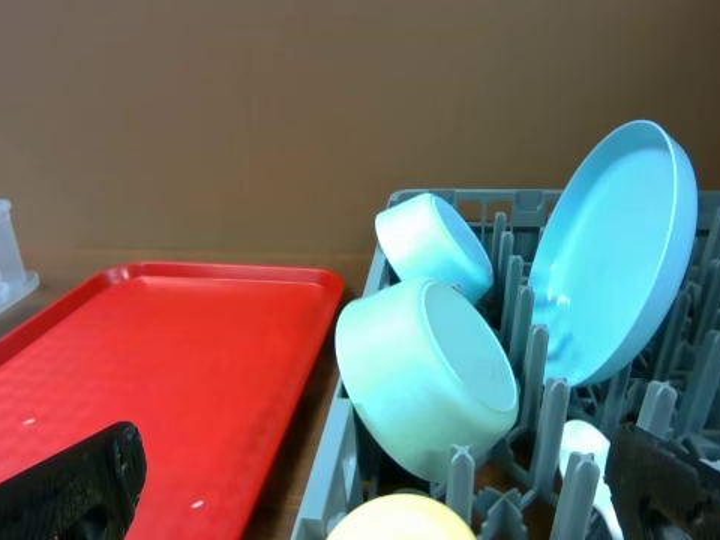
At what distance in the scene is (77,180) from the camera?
0.65 metres

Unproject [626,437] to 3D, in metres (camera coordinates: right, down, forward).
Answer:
(0.049, 0.031, 0.088)

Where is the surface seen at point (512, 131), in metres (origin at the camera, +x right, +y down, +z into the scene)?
(0.172, -0.156, 0.540)

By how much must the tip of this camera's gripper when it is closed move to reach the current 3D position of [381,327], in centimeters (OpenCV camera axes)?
(0.9, -0.5, 15.8)

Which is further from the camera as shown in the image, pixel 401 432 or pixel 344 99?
pixel 344 99

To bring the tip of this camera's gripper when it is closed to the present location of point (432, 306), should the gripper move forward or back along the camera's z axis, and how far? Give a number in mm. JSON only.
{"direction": "forward", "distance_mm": 167}

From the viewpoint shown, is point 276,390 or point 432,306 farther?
point 276,390

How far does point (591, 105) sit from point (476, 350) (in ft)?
1.25

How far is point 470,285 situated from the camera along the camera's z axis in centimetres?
37.7

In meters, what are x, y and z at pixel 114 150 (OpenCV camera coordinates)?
(-0.308, -0.150, 0.620)

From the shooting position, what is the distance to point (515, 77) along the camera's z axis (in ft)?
1.69

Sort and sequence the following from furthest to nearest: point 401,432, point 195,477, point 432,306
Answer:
point 195,477 → point 432,306 → point 401,432

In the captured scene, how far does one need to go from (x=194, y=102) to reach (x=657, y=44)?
1.677 ft

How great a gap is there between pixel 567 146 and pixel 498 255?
0.19 metres

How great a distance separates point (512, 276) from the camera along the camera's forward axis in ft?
1.29

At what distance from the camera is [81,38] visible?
564 millimetres

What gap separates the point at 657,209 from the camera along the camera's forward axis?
0.976ft

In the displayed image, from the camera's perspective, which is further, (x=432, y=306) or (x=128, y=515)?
(x=432, y=306)

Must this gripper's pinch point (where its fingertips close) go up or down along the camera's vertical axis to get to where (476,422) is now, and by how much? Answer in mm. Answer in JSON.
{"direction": "down", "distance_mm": 40}

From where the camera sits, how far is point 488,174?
56.6 centimetres

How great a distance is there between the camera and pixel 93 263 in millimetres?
646

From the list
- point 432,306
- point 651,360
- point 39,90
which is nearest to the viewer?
point 432,306

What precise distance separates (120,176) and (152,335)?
265mm

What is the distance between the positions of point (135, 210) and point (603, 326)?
0.58m

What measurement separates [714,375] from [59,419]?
0.46 m

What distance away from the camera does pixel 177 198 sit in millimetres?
638

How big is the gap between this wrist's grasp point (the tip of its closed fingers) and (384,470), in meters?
0.22
